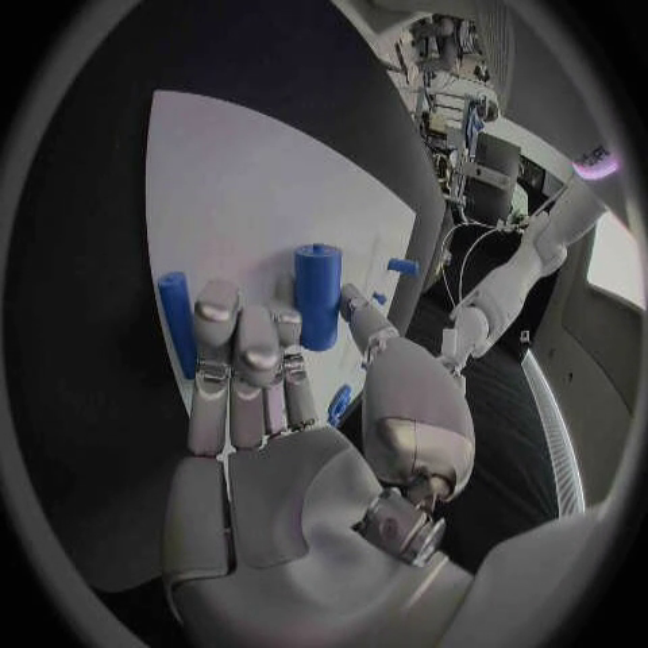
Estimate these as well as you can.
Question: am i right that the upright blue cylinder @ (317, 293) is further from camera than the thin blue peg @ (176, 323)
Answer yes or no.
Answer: Yes.

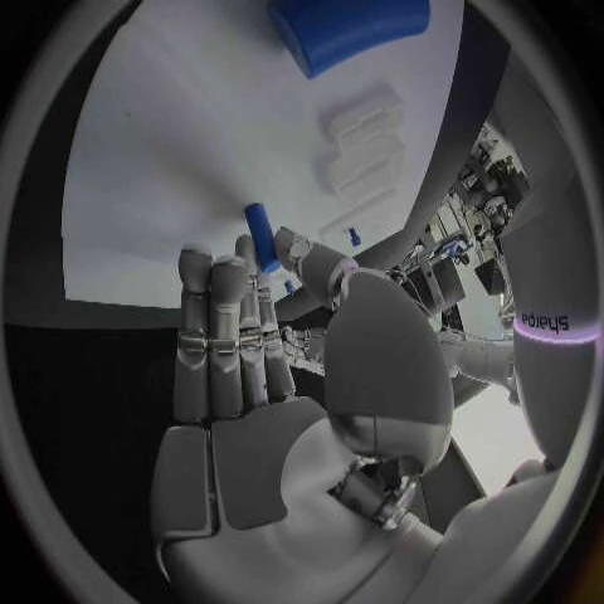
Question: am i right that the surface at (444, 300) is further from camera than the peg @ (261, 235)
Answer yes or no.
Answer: Yes.

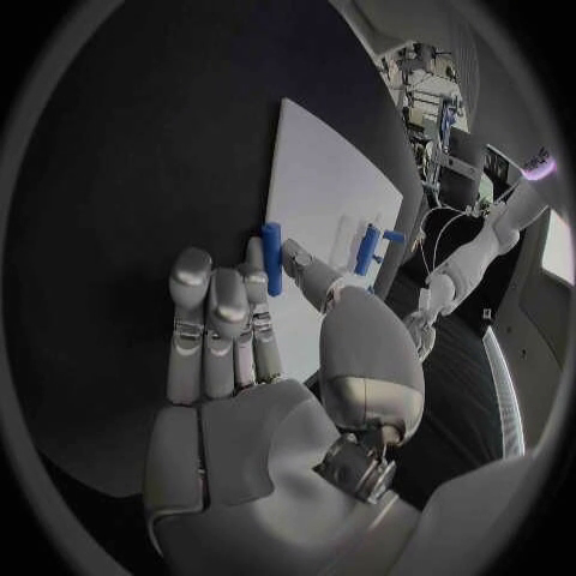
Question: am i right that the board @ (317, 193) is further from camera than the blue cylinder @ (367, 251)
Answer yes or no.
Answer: No.

